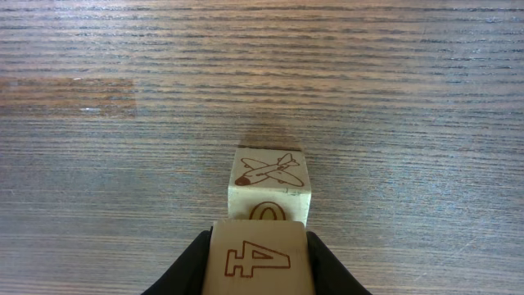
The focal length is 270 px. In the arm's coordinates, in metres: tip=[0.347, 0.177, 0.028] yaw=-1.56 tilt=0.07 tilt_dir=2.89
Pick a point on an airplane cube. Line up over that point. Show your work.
Airplane cube: pixel (268, 174)
Spot straight below the gripper: (259, 229)
Gap right in the picture ~ 0.003 m
Gap up in the picture ~ 0.018 m
Picture right, in the arm's axes = (cos(yaw), sin(yaw)) = (cos(-1.56), sin(-1.56)) = (0.011, -1.000)
Picture up, in the arm's axes = (-sin(yaw), cos(yaw)) = (1.000, 0.011)
Move = gap right * picture right + gap up * picture up = 0.003 * (0.011, -1.000) + 0.018 * (1.000, 0.011) = (0.018, -0.003) m
Target = tip + move = (0.347, 0.177) + (0.018, -0.003) = (0.365, 0.174) m
Length of the move = sqrt(0.018**2 + (-0.003)**2) = 0.018 m
Lined up before the move (within 0.02 m)? 0.018 < 0.02, so yes
